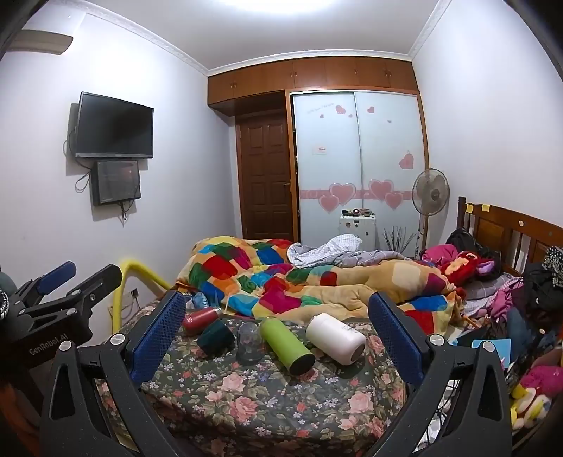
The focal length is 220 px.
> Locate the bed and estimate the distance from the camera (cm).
(281, 404), 33.4cm
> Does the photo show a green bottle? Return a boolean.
True
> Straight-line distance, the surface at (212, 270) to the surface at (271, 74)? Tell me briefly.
I get 231.3cm.
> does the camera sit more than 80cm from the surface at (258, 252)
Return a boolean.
True
